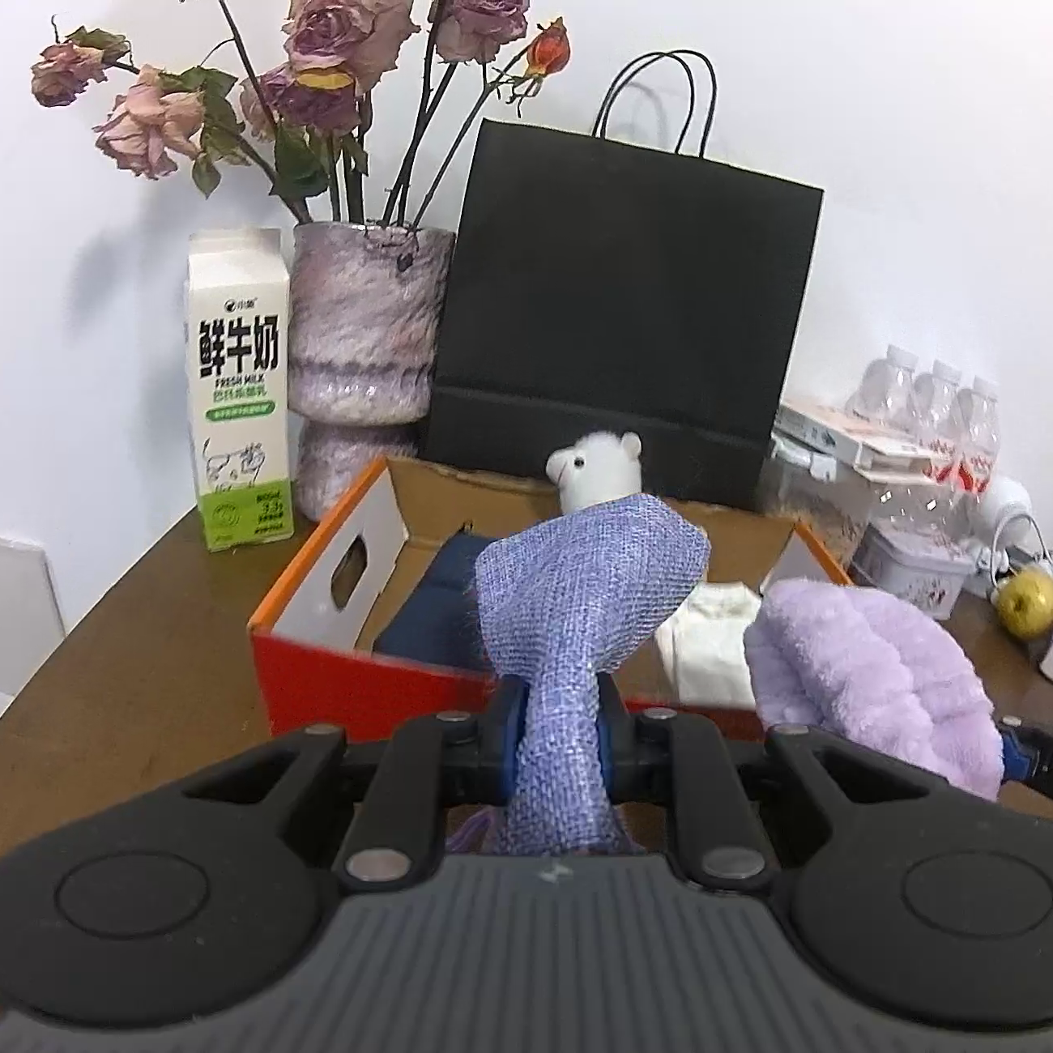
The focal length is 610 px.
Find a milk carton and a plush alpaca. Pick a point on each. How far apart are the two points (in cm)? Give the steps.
Milk carton: pixel (238, 283), depth: about 33.8 cm
Plush alpaca: pixel (598, 470), depth: about 39.7 cm
Gap across the image: about 27.1 cm
Depth gap = 39.7 - 33.8 = 5.9 cm
Distance = sqrt(gap across the image^2 + depth gap^2) = sqrt(27.1^2 + 5.9^2) = 27.7 cm
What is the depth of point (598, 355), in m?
0.417
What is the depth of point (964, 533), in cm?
56.6
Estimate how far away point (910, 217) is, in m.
0.454
